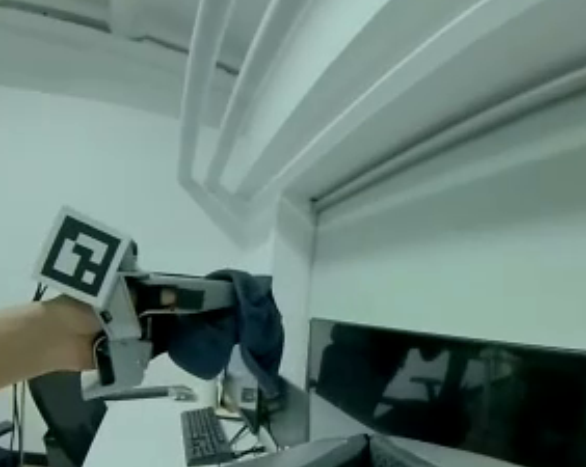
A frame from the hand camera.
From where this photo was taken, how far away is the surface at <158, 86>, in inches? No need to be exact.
98 inches

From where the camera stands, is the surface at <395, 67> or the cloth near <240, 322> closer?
the cloth near <240, 322>

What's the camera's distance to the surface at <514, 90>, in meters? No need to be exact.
0.64 meters

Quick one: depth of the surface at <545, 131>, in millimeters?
565 millimeters

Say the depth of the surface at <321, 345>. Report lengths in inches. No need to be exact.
17 inches

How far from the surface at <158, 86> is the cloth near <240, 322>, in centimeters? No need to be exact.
271 centimeters

